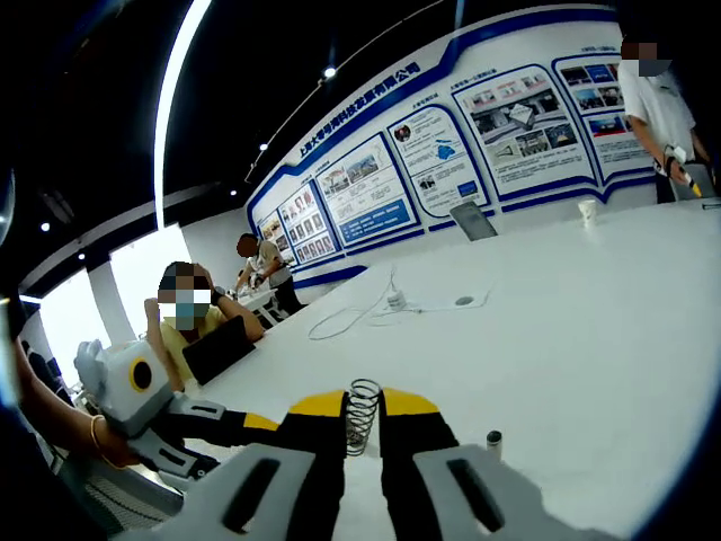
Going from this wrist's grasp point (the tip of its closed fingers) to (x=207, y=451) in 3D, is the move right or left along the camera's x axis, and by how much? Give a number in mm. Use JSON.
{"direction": "left", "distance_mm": 255}

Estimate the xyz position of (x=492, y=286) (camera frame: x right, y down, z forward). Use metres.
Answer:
(0.284, 0.018, 0.471)

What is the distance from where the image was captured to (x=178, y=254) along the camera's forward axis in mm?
3479

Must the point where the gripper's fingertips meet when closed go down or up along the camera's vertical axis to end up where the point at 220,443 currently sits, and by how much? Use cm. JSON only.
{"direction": "down", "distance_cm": 8.5}

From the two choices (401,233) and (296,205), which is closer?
(401,233)

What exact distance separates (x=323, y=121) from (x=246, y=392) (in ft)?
9.933

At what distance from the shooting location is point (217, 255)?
13.425 feet

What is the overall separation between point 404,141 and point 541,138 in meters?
1.306

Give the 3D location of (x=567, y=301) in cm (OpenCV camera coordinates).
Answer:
(33.5, 3.8, 28.4)

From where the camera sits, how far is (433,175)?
202.4cm

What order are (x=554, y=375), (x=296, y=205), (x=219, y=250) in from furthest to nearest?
(x=219, y=250) → (x=296, y=205) → (x=554, y=375)

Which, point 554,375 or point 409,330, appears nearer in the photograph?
point 554,375

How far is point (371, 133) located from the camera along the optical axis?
86.59 inches

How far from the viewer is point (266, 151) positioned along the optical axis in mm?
3334

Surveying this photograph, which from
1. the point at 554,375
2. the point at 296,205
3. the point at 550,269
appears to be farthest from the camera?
the point at 296,205

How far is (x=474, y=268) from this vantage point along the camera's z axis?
632mm

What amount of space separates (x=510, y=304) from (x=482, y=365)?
0.165 m

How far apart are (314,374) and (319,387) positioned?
5.1 centimetres

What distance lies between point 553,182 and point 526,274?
1.676 metres

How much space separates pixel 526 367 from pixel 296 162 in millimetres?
3535

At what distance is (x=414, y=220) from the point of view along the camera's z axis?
7.791ft

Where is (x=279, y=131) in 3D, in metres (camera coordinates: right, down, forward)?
(-1.224, -2.129, 2.787)

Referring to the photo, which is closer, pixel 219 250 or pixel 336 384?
pixel 336 384

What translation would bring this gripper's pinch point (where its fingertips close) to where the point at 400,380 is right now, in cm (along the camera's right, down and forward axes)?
(4.7, 8.3, 18.7)

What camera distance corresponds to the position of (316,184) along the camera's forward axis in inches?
117.89

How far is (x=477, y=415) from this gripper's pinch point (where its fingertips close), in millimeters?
155

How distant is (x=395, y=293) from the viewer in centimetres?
56.5
